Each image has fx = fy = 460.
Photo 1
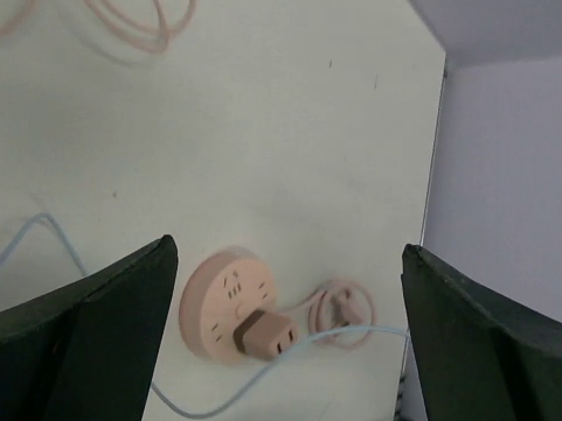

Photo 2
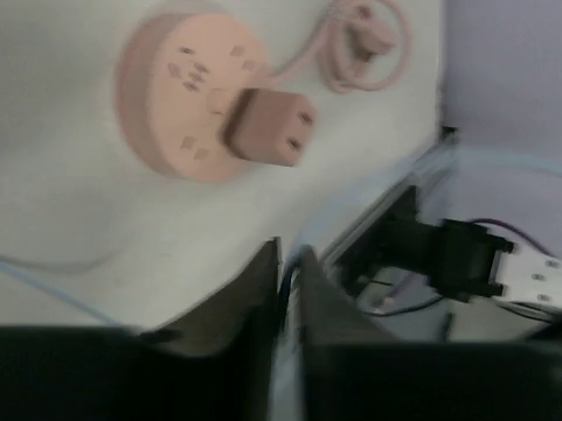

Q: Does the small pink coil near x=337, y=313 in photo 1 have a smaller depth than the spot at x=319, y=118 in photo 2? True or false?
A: false
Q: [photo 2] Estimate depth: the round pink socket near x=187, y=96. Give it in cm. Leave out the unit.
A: 25.4
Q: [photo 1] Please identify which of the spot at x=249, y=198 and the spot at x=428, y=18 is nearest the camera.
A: spot at x=249, y=198
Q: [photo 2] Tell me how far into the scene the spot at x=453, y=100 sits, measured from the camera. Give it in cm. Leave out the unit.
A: 73.3
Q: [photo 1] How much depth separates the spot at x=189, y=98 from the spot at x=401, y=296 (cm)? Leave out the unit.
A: 36.9
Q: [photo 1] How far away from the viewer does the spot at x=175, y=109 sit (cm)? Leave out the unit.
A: 39.8
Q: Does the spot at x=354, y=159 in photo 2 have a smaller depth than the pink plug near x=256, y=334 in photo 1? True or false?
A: false
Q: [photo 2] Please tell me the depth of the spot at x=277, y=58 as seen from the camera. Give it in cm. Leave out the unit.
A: 35.3
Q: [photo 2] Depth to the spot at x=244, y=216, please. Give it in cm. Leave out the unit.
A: 36.1
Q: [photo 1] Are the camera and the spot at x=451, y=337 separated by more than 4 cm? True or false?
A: true
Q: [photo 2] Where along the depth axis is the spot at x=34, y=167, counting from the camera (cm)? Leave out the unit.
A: 22.6
